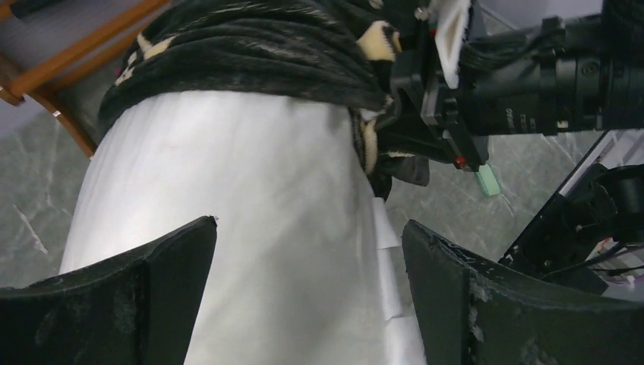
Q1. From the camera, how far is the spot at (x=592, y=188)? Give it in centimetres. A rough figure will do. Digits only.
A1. 41

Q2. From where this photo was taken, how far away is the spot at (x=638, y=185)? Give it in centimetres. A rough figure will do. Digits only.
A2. 36

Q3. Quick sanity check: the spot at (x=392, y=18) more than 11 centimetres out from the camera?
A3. yep

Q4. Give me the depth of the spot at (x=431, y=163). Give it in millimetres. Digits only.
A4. 519

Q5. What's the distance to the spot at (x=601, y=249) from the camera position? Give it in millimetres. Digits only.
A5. 468

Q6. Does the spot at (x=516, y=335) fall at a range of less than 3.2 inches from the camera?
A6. yep

